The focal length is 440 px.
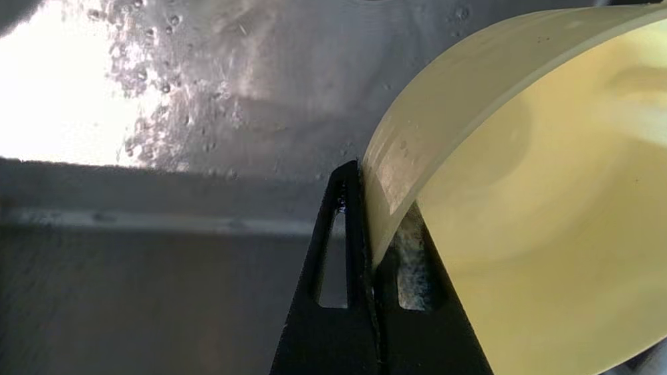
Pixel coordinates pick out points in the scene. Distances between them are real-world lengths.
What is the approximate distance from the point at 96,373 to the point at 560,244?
9.75 inches

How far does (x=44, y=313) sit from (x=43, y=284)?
2.5cm

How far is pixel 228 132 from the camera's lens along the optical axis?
34.7cm

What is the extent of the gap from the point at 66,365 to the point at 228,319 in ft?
0.327

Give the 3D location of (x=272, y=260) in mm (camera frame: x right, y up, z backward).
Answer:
(-52, -61, -363)

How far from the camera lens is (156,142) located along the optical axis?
32.9 cm

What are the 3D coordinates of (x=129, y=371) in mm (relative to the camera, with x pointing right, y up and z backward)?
(-118, -106, -242)

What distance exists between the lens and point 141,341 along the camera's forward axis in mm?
262

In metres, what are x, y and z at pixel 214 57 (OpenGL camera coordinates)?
(-0.087, 0.096, -0.317)

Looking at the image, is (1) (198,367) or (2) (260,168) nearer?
(1) (198,367)

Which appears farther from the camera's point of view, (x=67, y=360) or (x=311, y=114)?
(x=311, y=114)

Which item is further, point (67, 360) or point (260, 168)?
point (260, 168)

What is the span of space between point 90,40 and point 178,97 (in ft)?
0.218

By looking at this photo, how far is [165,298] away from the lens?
296 millimetres

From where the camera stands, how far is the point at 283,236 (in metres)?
0.392

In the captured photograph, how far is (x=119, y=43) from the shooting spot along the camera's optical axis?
291 millimetres

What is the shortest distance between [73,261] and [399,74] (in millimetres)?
292

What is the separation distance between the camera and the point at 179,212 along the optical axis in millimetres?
361

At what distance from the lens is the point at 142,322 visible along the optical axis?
0.273 meters

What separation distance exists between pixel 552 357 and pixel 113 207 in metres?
0.313

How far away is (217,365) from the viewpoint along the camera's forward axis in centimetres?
26.4
